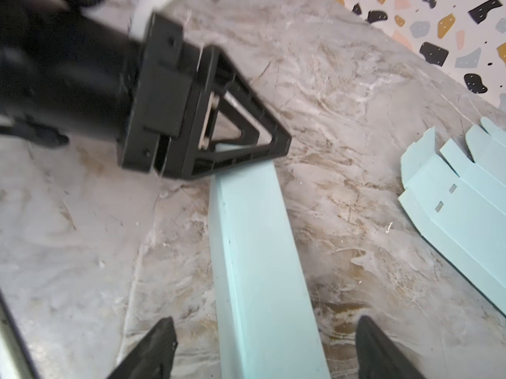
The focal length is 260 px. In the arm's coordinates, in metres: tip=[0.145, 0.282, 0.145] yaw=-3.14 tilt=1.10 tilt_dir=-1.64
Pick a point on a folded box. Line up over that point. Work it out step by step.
Folded box: at (262, 274)
Spot straight below the gripper: (253, 341)
Error right in the picture ≈ 0.004 m
Error up in the picture ≈ 0.028 m
Picture right, in the arm's axes = (cos(yaw), sin(yaw)) = (cos(-3.14), sin(-3.14)) = (-1.000, -0.002)
Picture up, in the arm's axes = (-sin(yaw), cos(yaw)) = (0.002, -1.000)
Move = error right · picture right + error up · picture up = 0.004 · (-1.000, -0.002) + 0.028 · (0.002, -1.000) = (-0.004, -0.028) m
Target = tip + move = (0.145, 0.282) + (-0.004, -0.028) = (0.141, 0.254) m
Length of the move = √((-0.004)² + (-0.028)²) = 0.028 m
Lined up already (within 0.02 m)? 0.028 ≥ 0.02, so no
